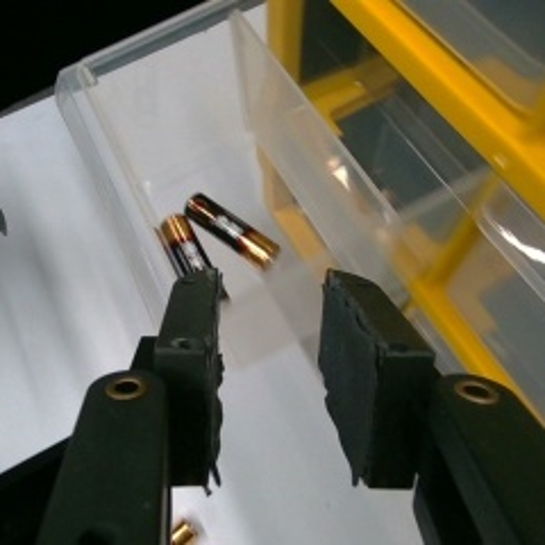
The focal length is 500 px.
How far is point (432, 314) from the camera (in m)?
0.21
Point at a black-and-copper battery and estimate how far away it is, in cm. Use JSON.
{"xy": [214, 219], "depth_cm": 23.2}
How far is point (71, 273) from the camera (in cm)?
37.9
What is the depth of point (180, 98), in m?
0.23
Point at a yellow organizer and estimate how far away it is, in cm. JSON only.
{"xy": [507, 200], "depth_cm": 14.3}
